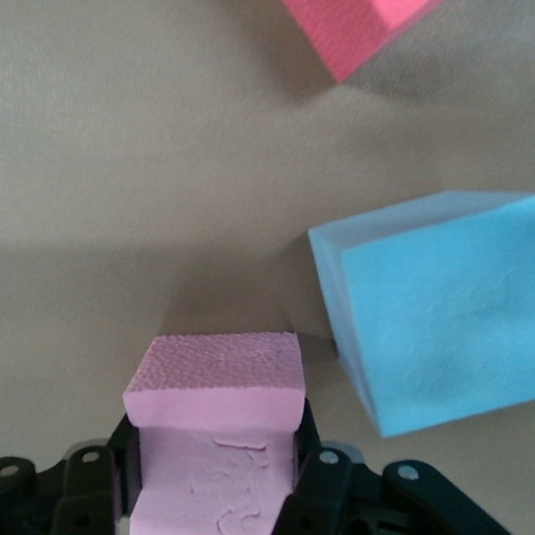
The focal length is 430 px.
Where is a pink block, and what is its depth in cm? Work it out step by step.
Location: (215, 401)
Opposite edges: (140, 434), (292, 434)
Size in pixels = 292 - 140 = 152 px
Actual size ≈ 4.7 cm
Depth = focal length * actual size / size in pixels = 430 * 4.7 / 152 = 13.3 cm
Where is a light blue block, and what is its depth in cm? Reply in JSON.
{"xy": [440, 283], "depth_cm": 11.7}
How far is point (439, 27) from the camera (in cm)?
16.1
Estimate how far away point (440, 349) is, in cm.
12.1
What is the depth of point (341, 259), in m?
0.116
